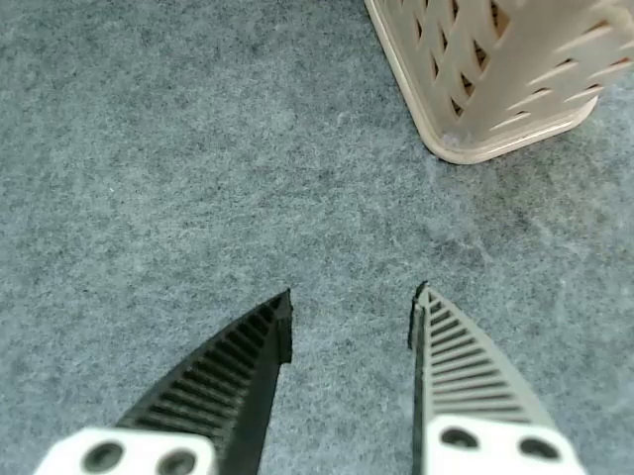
(1) distance camera the spot at pixel (41, 429)
a: 3.9 cm
b: 17.2 cm
c: 8.2 cm
Solution: b
(2) Give the depth of the spot at pixel (473, 108) relative to the camera.
a: 13.9 cm
b: 9.2 cm
Solution: a
(3) Find the depth of the spot at pixel (136, 203).
a: 10.7 cm
b: 18.5 cm
Solution: b
